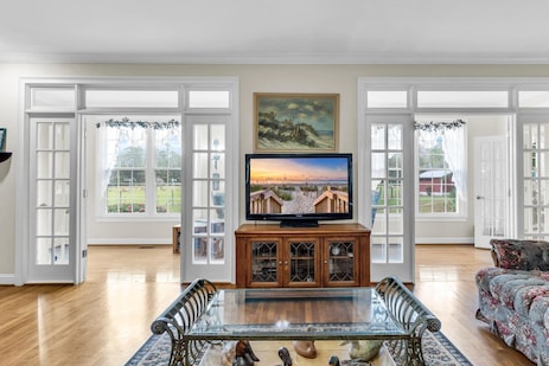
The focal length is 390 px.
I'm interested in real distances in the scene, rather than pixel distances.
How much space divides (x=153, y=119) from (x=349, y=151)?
14.3 feet

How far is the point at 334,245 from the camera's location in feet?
12.8

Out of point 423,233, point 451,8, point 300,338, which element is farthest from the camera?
point 423,233

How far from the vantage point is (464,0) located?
2.98 metres

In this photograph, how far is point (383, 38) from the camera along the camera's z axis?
3796mm

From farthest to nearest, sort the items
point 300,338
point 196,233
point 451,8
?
1. point 196,233
2. point 451,8
3. point 300,338

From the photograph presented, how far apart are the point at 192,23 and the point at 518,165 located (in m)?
3.76

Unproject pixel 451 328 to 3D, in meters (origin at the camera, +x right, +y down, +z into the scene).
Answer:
(1.39, 1.14, 2.97)

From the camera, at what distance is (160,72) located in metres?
4.46

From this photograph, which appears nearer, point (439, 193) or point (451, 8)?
point (451, 8)

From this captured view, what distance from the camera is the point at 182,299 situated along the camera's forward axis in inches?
81.9

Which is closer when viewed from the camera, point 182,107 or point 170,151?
point 182,107

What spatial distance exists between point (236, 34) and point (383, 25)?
1.39m

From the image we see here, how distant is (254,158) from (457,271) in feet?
9.68

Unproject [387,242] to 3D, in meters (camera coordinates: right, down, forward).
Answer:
(1.29, 0.68, 4.35)

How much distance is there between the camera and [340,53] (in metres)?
4.26

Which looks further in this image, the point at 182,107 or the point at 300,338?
the point at 182,107

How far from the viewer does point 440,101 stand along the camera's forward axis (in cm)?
452

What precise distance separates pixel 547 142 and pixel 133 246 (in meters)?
6.51

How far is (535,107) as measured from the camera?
4.25 m

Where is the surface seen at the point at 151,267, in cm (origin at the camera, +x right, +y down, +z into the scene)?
(-167, 115, 544)

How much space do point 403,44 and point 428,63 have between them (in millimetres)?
551

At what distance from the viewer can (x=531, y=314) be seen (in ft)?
7.38
